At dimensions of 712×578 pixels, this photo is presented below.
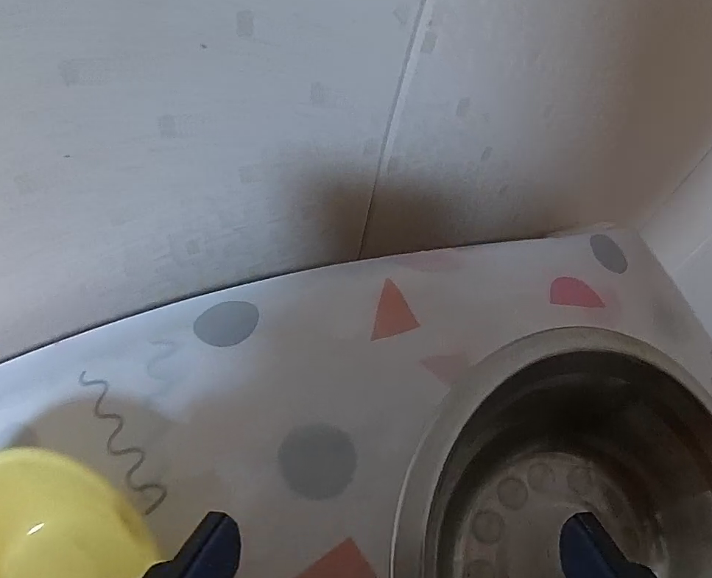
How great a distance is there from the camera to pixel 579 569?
0.263ft

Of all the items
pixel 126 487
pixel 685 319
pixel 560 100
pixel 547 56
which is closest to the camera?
pixel 126 487

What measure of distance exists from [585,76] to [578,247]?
116 mm

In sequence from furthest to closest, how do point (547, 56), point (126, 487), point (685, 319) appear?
point (685, 319) → point (547, 56) → point (126, 487)

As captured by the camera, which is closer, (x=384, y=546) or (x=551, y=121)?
(x=384, y=546)

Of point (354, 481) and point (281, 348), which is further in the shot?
point (281, 348)

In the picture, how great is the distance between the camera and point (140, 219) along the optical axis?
0.581 ft

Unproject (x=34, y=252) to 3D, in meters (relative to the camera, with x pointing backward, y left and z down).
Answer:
(-0.157, 0.136, -0.024)

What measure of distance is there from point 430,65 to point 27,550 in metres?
0.27

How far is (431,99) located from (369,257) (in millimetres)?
107

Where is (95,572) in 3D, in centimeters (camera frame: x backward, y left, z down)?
(-13.3, 11.0, 10.6)

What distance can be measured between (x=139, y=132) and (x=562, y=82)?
7.93 inches

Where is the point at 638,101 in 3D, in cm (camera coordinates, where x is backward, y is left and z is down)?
(-23.5, -17.5, -13.4)

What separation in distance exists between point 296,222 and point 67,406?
142 mm

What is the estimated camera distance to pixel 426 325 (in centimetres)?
22.1

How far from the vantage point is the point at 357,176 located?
21.6 cm

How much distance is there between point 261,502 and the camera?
163 mm

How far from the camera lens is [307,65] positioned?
15.6 centimetres

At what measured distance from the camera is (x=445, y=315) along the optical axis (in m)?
0.23

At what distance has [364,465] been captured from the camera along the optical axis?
0.18 m

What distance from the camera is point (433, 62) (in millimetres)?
175

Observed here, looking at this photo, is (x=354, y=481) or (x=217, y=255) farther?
(x=217, y=255)
